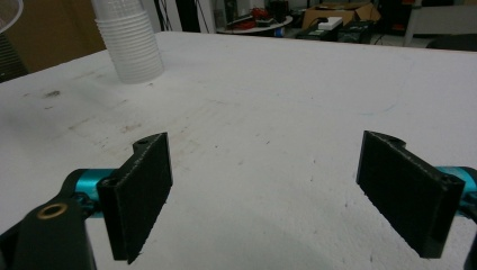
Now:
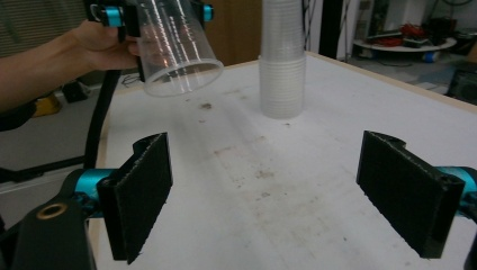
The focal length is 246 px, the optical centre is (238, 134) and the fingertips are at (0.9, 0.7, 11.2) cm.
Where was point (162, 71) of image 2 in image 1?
out of view
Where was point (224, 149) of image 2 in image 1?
[81, 122]
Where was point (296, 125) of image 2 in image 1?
[159, 82]
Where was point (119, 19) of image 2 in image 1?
out of view
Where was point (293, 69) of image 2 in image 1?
[136, 23]
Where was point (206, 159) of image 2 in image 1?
[58, 137]
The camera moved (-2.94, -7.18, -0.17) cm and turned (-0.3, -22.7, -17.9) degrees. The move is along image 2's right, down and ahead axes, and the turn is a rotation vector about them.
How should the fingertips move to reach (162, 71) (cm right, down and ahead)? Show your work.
Same point in image 1: out of view, so can't triangulate
Estimated depth ≈ 17.6 cm
Right of the camera = (x - centre x) * depth / focal length = (162 - 238) * 17.6 / 246 = -5.4 cm
Down from the camera = (y - centre y) * depth / focal length = (71 - 134) * 17.6 / 246 = -4.5 cm
Offset = (right, down, depth) - fingertips = (-5.4, -4.5, 17.6) - (0.9, 0.7, 11.2) = (-6.3, -5.2, 6.4) cm
Would the fingertips close on that exact spot? no
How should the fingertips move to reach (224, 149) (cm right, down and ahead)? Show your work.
Same point in image 1: (81, 122)
Lens distortion: small
With the camera's turn undone = (81, 122) rotated by (0.3, 22.7, 17.9) degrees = (203, 95)
Parallax in y = 95 - 149 = -54 px
Pixels from centre = 95 - 134 = -39 px
Depth = (focal length * move down - pixels from centre * move ahead) / parallax = (246 * (-7.18) - (-39) * (-0.17)) / (-54) = (-1766.28 - 6.63) / (-54) = -1772.91 / (-54) = 32.8 cm
Right of the camera = (x - centre x) * depth / focal length = (224 - 238) * 32.8 / 246 = -1.9 cm
Down from the camera = (y - centre y) * depth / focal length = (149 - 134) * 32.8 / 246 = 2.0 cm
Offset = (right, down, depth) - fingertips = (-1.9, 2.0, 32.8) - (0.9, 0.7, 11.2) = (-2.8, 1.3, 21.6) cm
Would the fingertips close on that exact spot? no
